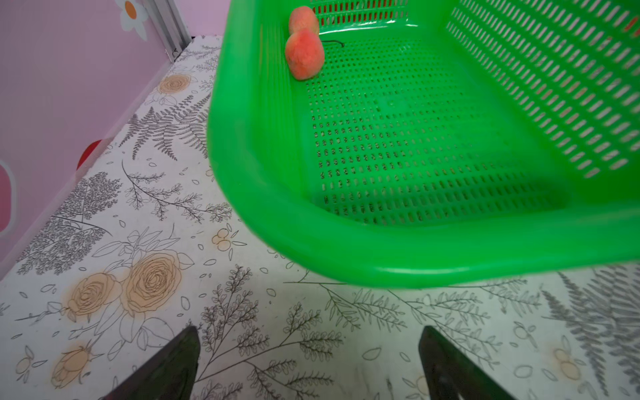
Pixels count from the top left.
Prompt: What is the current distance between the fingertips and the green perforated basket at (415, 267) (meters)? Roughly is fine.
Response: 0.06

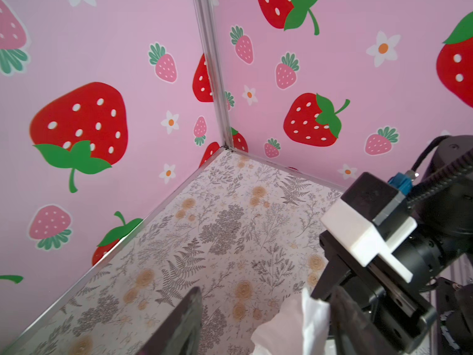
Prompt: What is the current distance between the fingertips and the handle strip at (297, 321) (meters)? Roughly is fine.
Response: 0.02

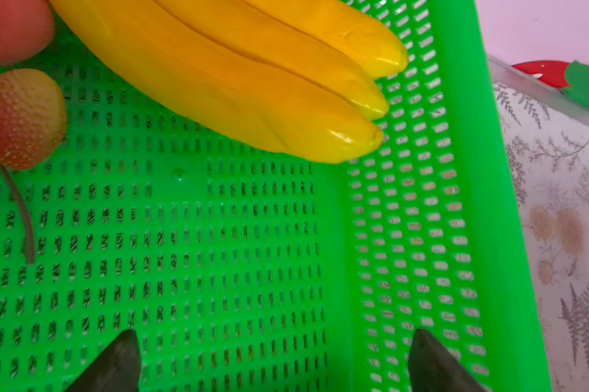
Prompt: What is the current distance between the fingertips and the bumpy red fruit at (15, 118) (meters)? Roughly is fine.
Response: 0.13

